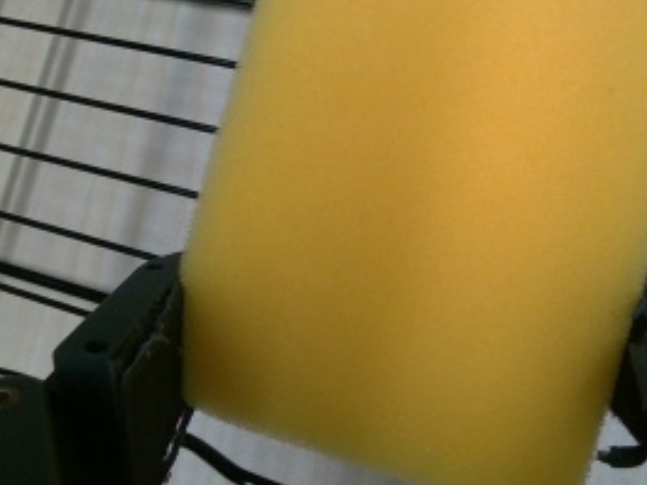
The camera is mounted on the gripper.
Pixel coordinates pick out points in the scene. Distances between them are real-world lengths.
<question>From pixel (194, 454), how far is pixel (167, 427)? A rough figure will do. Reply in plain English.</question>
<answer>The segment joining pixel (194, 454) and pixel (167, 427) has a length of 95 mm.</answer>
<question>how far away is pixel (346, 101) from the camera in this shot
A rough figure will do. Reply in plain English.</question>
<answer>Relative to the camera, pixel (346, 101) sits at a depth of 73 mm.</answer>
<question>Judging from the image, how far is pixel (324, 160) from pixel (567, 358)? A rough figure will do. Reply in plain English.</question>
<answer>Straight-line distance, pixel (324, 160) to pixel (567, 358): 42 mm.</answer>
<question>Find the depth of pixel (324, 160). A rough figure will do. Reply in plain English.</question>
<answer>The photo places pixel (324, 160) at a depth of 74 mm.</answer>
